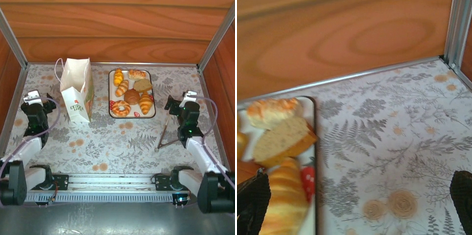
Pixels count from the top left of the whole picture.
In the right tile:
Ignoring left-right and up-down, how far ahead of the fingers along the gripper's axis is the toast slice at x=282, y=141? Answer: 212 millimeters
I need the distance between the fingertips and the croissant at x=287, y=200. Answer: 189 millimeters
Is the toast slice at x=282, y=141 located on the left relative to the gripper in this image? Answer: yes
